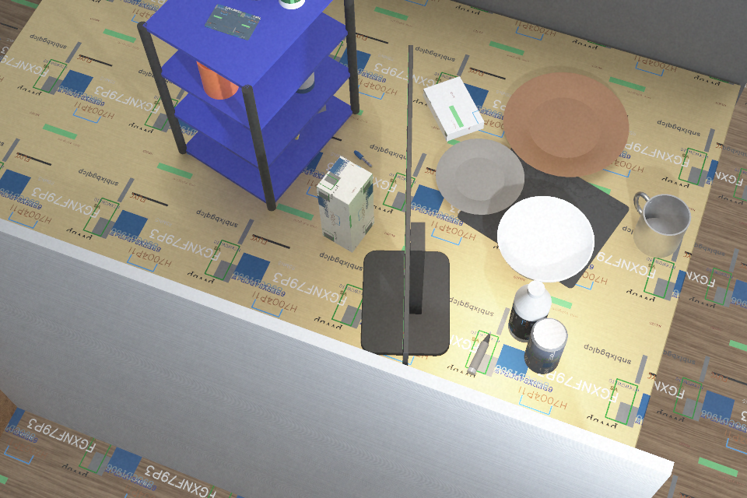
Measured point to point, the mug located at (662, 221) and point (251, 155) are 0.83 m apart.
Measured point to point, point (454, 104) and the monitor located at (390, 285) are 0.43 m apart.
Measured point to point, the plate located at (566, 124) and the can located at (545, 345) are 0.57 m apart.
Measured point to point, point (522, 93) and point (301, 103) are 0.49 m apart.
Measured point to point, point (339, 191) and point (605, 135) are 0.62 m apart.
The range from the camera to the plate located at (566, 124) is 2.26 m.
